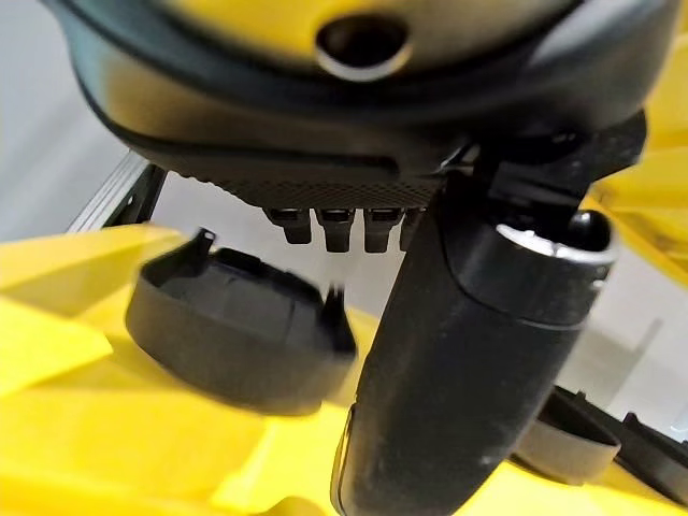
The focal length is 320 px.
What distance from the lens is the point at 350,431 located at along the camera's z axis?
9.1 centimetres

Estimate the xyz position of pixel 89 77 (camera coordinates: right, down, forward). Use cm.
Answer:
(-4.3, -3.1, 5.1)

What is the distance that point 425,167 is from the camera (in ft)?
0.204

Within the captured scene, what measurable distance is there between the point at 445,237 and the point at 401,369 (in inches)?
1.17

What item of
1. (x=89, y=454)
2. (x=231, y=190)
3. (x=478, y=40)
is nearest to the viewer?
(x=478, y=40)

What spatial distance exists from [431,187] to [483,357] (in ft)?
0.120

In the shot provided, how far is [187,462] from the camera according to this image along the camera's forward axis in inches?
5.40

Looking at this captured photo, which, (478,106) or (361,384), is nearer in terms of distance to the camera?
(478,106)

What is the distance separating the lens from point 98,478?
11.6cm

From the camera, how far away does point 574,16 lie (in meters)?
0.044

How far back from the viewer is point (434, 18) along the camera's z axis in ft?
0.143

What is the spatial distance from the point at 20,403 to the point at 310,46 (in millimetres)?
181

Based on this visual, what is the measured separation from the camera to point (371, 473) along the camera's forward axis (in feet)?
0.272

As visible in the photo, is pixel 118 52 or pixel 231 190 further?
pixel 231 190

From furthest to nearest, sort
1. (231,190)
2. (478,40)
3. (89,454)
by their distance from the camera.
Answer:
1. (89,454)
2. (231,190)
3. (478,40)

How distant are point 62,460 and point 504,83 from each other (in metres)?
0.176

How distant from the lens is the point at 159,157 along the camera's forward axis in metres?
0.062

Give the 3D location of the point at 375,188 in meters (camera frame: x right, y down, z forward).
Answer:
(0.004, -0.019, 0.075)

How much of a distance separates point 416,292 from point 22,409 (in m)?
0.169

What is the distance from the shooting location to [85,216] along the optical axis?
1.800 feet

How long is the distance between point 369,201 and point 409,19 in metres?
0.045

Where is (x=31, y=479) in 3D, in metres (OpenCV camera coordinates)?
(-0.110, 0.070, 0.106)
